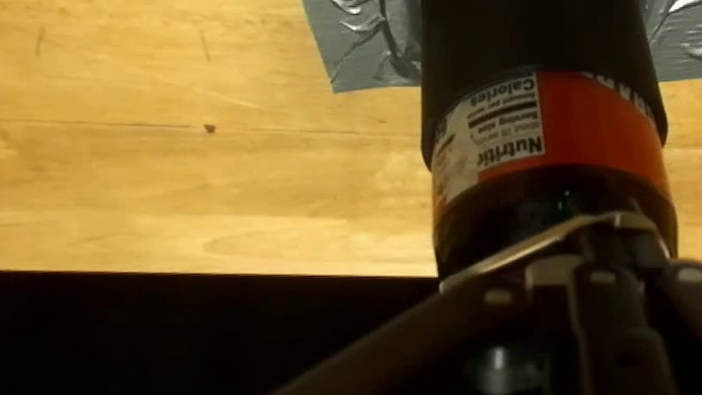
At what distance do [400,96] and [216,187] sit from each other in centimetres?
11.8

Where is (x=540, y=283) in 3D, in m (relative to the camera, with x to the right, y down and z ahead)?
(0.034, 0.015, 0.131)

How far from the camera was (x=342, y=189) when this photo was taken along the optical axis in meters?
0.385

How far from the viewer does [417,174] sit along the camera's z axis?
1.209 ft

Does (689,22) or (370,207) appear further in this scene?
(370,207)

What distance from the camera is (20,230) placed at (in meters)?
0.433

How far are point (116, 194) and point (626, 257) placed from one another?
12.03 inches

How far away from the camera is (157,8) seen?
0.285 metres

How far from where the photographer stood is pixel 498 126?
199mm

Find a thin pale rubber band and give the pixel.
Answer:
[529, 243]

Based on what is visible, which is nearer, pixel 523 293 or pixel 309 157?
pixel 523 293

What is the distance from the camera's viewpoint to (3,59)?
0.316 metres

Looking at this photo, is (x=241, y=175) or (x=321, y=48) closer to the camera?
(x=321, y=48)

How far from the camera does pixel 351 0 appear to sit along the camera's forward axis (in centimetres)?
27.3

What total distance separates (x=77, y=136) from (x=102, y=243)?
3.99 inches

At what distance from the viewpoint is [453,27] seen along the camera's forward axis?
0.225m

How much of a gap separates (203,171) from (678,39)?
0.227 meters

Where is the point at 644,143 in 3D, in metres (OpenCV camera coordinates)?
(0.081, -0.015, 0.197)
